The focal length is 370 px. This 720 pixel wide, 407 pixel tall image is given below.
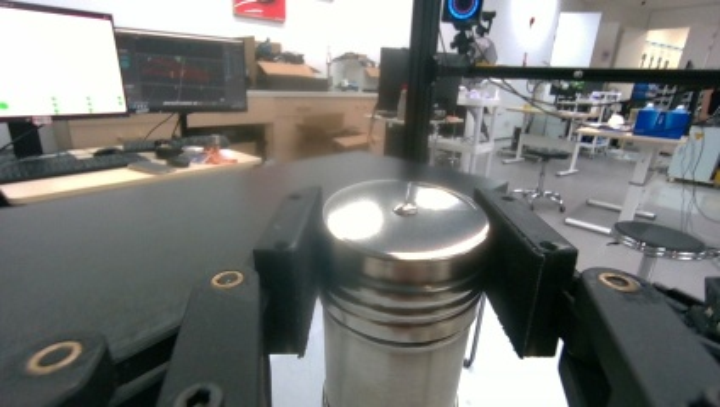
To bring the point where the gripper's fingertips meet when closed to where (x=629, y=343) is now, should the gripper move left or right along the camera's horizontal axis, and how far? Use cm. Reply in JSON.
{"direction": "right", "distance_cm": 2.8}

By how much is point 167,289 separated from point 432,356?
136mm

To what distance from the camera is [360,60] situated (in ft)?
11.753

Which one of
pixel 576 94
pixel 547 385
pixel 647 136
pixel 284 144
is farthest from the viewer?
pixel 576 94

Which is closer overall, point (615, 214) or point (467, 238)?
point (467, 238)

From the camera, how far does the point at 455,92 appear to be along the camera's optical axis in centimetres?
239.9

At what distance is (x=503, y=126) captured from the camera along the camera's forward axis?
16.436 ft

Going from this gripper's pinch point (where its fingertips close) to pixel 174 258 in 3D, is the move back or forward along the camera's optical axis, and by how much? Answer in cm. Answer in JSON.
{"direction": "forward", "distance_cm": 7.6}

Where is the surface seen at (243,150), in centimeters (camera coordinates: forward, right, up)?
(258.7, -82.1, 38.2)

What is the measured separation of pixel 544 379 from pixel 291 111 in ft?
8.875

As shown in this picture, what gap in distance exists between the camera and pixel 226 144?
1593 millimetres

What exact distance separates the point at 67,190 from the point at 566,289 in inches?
50.49

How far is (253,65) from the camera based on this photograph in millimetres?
2782

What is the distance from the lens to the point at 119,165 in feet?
4.146

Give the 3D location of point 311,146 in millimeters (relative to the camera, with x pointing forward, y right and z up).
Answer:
(2851, -379, 446)

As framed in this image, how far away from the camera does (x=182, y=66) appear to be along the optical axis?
1.538 metres

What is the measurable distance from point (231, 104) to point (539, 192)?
256.6cm

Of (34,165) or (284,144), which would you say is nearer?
(34,165)

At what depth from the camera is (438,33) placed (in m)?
1.369

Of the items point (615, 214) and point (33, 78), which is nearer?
point (33, 78)

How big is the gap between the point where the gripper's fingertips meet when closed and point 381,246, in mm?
48

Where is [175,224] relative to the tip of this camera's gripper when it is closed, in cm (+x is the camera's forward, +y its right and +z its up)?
(11.6, -12.5, -0.5)

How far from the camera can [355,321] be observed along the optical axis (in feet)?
0.236

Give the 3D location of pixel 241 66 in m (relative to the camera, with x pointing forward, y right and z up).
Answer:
(1.657, -0.535, 0.621)

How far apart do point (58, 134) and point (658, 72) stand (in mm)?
2819

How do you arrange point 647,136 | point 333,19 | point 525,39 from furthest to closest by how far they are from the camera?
point 525,39 > point 333,19 > point 647,136

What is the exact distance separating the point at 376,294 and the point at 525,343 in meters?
0.032
